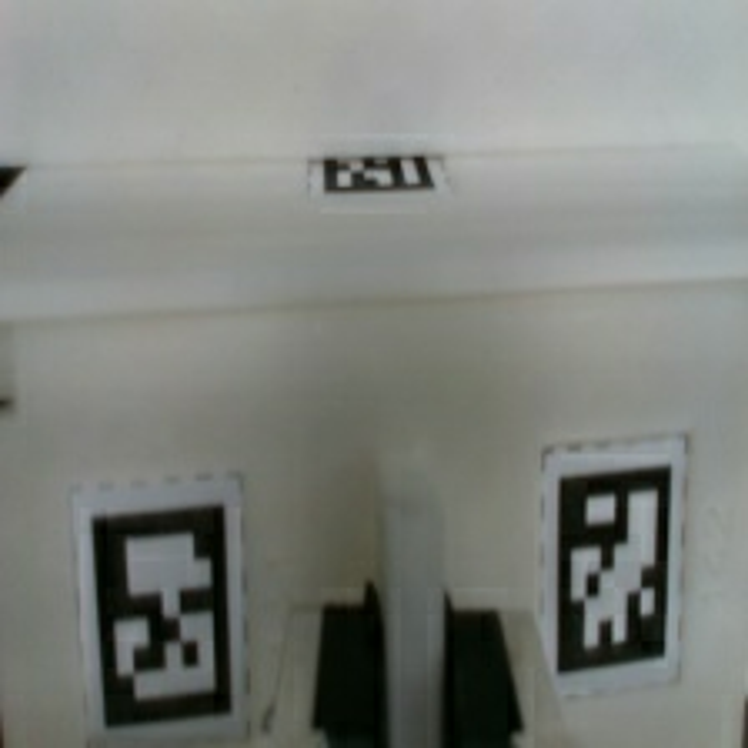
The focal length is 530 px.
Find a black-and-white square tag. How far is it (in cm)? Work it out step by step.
Location: (158, 566)
Edge pixels: (82, 612), (242, 607)
Size in pixels = sqrt((242 - 82)^2 + (612 - 607)^2) = 160 px
Actual size ≈ 2.6 cm
Depth = focal length * actual size / size in pixels = 530 * 2.6 / 160 = 8.6 cm
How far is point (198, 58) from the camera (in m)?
0.091
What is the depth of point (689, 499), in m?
0.099
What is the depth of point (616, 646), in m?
0.106
